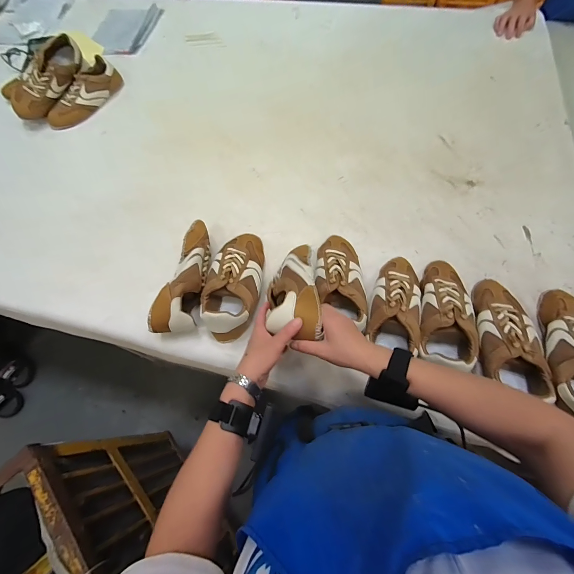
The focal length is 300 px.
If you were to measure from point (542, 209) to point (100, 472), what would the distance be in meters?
1.122

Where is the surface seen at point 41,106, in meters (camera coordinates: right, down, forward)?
(-0.722, -0.530, 0.873)

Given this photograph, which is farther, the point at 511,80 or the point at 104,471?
the point at 511,80

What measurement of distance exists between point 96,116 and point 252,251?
0.730 metres

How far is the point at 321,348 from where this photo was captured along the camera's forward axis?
423mm

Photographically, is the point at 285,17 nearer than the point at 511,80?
No

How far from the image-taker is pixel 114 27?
1.121 m

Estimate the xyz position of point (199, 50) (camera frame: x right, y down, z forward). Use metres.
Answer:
(-0.302, -0.815, 1.026)

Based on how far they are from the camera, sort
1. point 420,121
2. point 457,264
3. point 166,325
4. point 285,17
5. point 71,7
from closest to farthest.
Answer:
point 166,325 < point 457,264 < point 420,121 < point 285,17 < point 71,7

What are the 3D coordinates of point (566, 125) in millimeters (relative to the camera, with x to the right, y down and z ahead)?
(707, -409, 753)

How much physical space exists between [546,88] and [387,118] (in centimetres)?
45.2

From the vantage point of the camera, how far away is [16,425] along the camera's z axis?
4.245 ft

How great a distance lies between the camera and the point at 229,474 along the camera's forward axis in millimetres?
347

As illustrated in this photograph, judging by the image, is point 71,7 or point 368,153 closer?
point 368,153

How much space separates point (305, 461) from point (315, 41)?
1220 millimetres

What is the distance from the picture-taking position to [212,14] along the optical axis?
110.5cm

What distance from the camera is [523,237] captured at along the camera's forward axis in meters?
0.640

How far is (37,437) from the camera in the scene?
4.258 feet

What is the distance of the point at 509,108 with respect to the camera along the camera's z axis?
807mm

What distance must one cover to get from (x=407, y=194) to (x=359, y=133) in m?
0.243

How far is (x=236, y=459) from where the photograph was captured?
0.355m

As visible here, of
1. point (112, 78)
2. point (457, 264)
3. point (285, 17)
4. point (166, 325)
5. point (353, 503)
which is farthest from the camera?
point (285, 17)

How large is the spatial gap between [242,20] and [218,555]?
1482 millimetres
